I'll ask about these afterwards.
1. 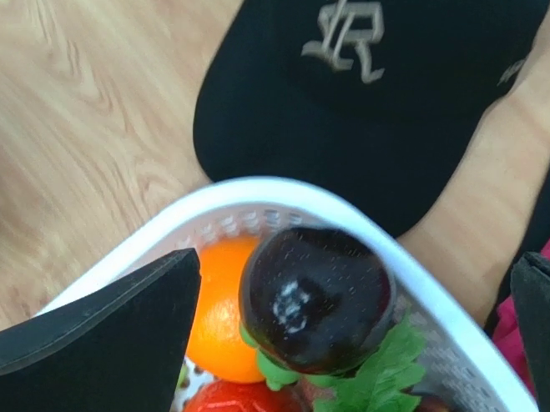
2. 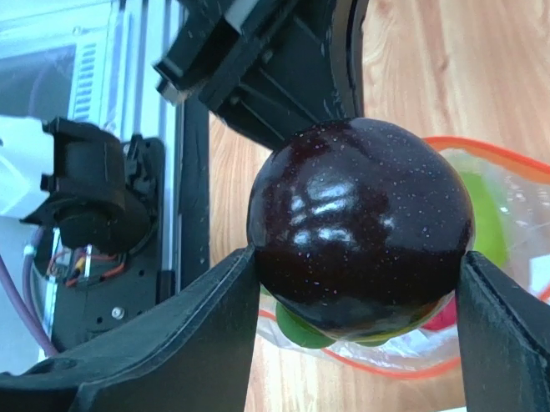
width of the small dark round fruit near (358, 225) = 0.058 meters
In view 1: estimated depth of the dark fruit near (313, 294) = 0.204 meters
